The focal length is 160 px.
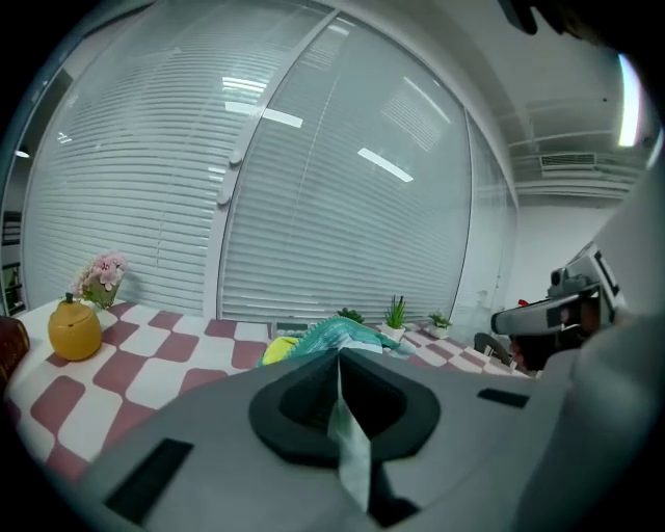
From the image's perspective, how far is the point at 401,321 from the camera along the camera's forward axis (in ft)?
1.333

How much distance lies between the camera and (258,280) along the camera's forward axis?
0.379 m

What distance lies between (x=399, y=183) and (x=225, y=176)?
537 millimetres

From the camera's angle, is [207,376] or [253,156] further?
[253,156]

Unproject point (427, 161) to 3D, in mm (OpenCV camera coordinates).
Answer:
(406, -461, 544)

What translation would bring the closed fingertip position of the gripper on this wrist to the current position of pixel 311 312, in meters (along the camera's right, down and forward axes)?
(-0.076, 0.079, 0.343)

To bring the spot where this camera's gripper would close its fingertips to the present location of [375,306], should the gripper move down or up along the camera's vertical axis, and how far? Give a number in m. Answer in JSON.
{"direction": "down", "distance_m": 0.086}

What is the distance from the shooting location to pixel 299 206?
1.281ft

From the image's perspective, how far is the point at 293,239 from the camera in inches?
15.72

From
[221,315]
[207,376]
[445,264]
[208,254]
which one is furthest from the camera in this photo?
[445,264]

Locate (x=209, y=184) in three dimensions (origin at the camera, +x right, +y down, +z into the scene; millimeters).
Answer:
(-287, -192, 280)

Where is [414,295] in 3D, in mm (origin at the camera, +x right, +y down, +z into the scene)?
(345, 121, 628)

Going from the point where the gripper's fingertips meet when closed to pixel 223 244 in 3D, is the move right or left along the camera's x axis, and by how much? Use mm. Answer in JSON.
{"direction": "left", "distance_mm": 262}

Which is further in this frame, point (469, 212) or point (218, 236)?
point (469, 212)

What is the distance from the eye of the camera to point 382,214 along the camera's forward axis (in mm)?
497

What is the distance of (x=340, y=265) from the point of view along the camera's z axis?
46.6cm

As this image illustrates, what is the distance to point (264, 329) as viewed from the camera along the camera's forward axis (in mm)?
336

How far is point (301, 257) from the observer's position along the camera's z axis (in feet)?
1.367

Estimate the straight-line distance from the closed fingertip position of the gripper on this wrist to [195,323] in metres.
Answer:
0.350

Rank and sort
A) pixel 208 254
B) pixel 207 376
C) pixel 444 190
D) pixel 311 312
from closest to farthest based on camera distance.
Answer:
pixel 207 376 < pixel 208 254 < pixel 311 312 < pixel 444 190

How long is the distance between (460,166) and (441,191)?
0.319m

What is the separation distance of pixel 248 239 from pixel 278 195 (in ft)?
0.436

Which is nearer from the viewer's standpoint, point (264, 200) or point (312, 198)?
point (264, 200)

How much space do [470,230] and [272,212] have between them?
102.7 cm

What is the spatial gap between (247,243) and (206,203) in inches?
5.44

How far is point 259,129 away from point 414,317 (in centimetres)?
87.7

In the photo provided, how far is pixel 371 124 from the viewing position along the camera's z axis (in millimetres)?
422
